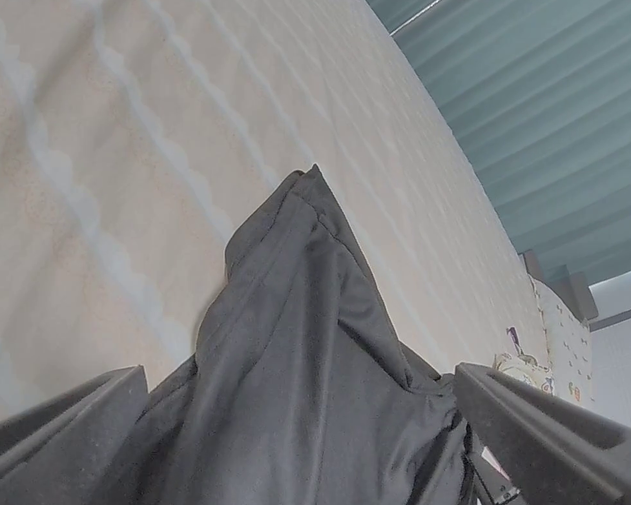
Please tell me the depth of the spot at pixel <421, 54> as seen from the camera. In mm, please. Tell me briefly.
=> Around 1329 mm.
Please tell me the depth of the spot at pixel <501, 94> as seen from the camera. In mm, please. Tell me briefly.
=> Around 1295 mm.
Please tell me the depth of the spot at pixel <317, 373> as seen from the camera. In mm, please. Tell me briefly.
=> Around 228 mm.
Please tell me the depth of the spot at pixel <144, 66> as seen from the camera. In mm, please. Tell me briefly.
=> Around 202 mm.
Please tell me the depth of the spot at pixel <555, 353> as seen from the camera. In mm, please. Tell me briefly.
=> Around 1036 mm.
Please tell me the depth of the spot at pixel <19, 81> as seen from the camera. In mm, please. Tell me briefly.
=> Around 127 mm.
